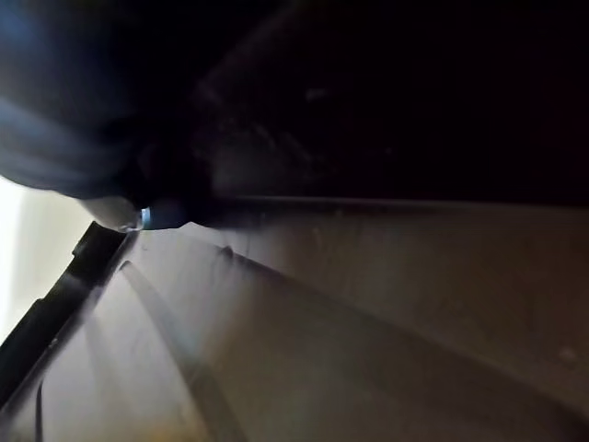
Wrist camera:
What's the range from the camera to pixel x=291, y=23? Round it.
9 centimetres.
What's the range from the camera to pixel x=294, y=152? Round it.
12 centimetres.
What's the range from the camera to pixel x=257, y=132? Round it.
10 centimetres.
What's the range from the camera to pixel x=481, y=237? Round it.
9 centimetres.
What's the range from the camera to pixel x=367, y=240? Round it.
11 centimetres.
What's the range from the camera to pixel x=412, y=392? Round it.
9 centimetres.
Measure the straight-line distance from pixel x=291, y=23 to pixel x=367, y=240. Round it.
8 centimetres.
